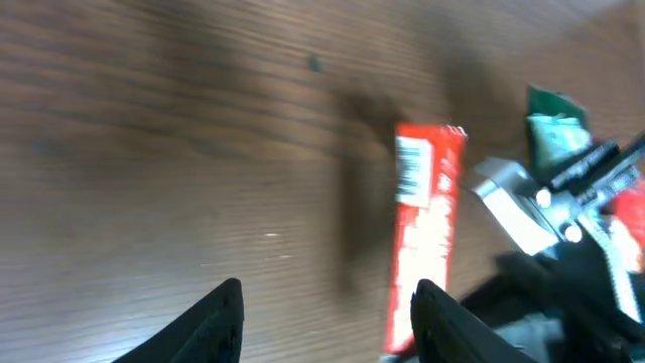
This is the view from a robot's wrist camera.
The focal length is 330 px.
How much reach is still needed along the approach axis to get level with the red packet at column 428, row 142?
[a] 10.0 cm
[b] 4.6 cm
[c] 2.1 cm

[a] 10.0 cm

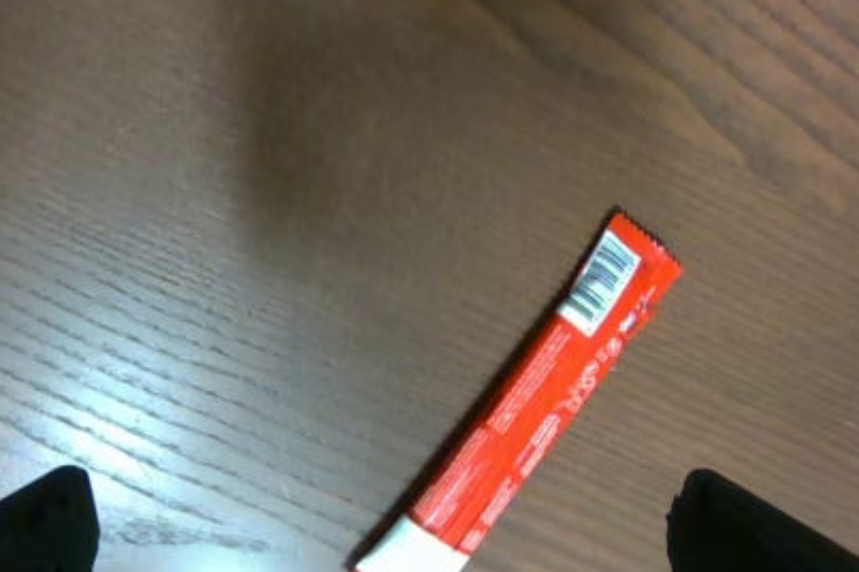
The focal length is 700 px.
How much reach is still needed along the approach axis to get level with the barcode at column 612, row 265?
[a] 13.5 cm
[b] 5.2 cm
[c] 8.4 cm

[a] 13.5 cm

